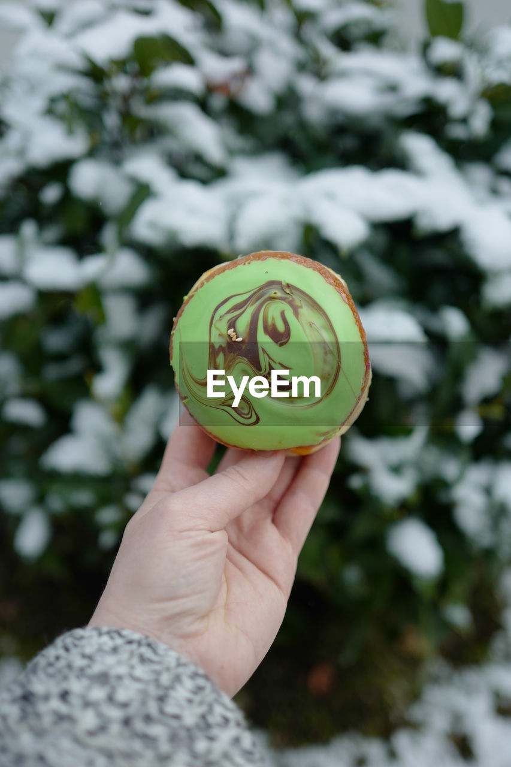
How wide does the green glazed donut at (271, 353) measure?
A. 8.6 centimeters
B. 29.3 centimeters
C. 12.9 centimeters
D. 19.5 centimeters
Answer: A
What is the distance between the camera and the green glazed donut at (271, 353)?
A. 20.0 centimeters
B. 13.3 centimeters
C. 8.8 centimeters
D. 30.0 centimeters
Answer: D
